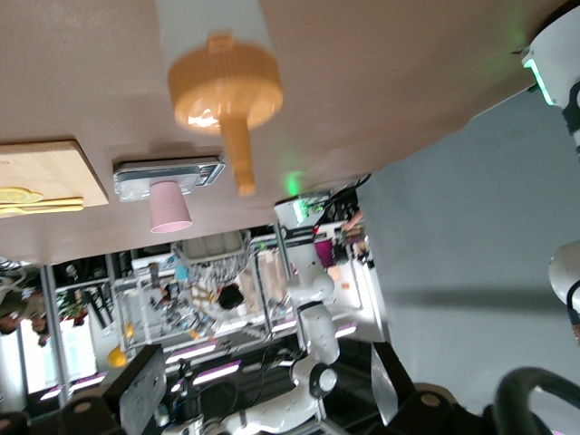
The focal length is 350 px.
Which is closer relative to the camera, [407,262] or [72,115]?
[72,115]

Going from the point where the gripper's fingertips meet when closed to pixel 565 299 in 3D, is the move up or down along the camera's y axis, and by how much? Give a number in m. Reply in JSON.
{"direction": "down", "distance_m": 0.049}

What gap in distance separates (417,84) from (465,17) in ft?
0.522

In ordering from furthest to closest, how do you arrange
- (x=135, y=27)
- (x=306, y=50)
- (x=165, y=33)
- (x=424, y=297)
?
(x=424, y=297)
(x=306, y=50)
(x=135, y=27)
(x=165, y=33)

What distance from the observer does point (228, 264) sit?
8.519ft

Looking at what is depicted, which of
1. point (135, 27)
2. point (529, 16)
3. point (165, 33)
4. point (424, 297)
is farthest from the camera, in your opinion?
point (424, 297)

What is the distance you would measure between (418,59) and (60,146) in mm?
515

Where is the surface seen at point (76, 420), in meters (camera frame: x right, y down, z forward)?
(-0.060, 0.056, 0.097)

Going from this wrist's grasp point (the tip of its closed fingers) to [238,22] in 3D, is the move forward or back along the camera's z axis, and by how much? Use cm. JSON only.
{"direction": "forward", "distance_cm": 3.0}

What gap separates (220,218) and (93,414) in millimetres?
1365

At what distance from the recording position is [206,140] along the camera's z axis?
608 mm

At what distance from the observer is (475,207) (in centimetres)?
154.0

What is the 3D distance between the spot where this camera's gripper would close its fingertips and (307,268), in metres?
1.155

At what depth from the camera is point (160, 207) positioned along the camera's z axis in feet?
2.108

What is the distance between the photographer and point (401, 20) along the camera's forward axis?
0.392 metres

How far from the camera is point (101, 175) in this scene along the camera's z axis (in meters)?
0.658

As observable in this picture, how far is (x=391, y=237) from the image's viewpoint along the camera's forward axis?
208.4cm

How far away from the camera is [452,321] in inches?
69.65

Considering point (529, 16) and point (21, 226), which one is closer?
point (529, 16)

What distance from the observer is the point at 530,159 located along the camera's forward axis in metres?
1.300

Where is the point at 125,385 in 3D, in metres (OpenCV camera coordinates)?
(-0.055, 0.055, 0.115)

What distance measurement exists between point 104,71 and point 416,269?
1.852m

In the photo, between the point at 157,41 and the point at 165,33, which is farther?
the point at 157,41

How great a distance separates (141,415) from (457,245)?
1.755 meters

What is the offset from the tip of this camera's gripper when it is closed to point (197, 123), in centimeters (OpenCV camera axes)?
(-4.1, -11.1, 2.5)

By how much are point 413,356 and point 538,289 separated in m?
0.926

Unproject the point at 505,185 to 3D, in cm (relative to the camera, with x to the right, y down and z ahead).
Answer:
(85.9, -13.5, 140.3)
